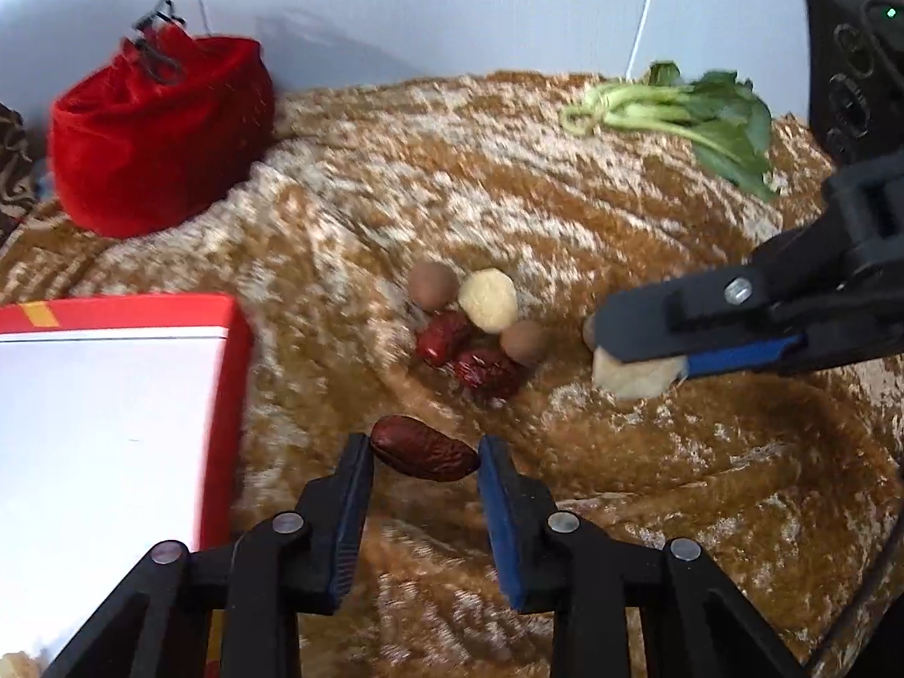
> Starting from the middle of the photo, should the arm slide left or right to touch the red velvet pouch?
left
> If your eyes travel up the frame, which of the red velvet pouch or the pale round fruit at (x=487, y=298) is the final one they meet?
the red velvet pouch
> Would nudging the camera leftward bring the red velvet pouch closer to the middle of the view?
yes
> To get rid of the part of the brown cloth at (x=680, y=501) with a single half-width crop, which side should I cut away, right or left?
right
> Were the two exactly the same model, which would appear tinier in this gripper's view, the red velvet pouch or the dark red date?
the red velvet pouch
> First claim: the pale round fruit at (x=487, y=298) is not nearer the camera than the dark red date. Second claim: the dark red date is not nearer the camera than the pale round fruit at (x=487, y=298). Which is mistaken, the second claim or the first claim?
the second claim
